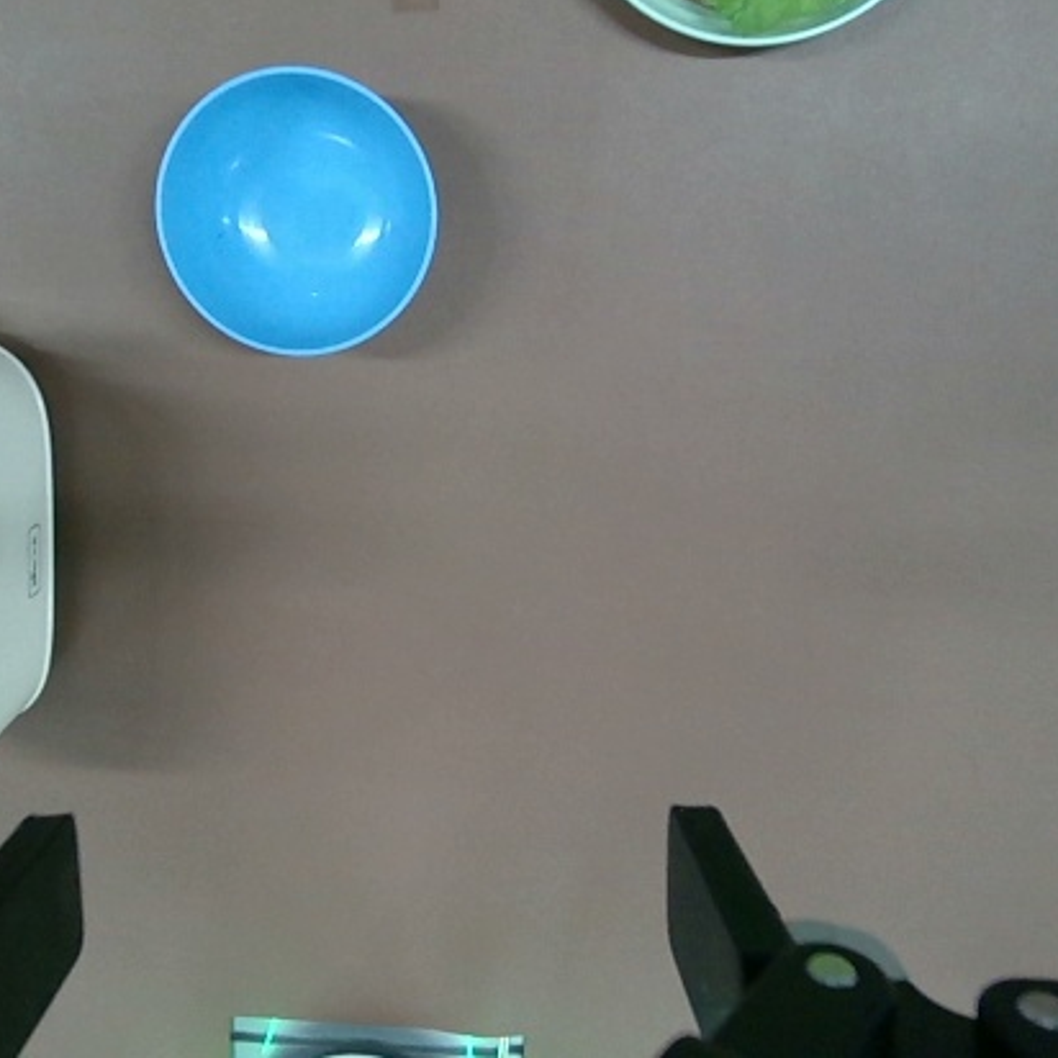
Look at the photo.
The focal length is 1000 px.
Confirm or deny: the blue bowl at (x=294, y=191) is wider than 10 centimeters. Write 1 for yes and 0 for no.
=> 1
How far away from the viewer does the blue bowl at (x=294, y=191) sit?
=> ~0.511 meters
